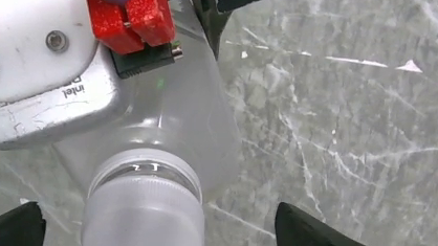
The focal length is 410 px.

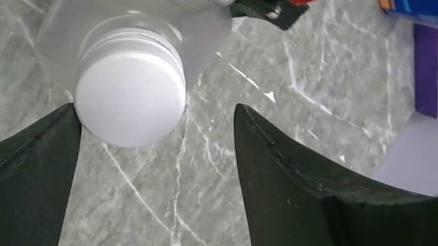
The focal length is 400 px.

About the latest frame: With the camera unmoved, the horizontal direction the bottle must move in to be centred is right.
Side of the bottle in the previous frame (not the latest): left.
